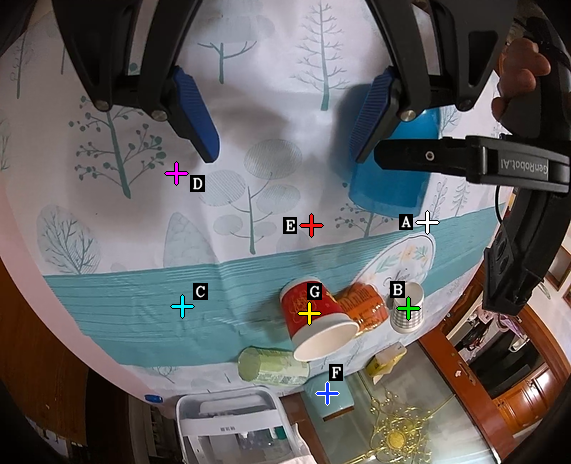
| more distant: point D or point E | point E |
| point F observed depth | 0.405 m |
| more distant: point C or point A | point A |
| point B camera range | 0.286 m |
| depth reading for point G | 0.188 m |
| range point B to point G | 0.206 m |
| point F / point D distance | 0.569 m |
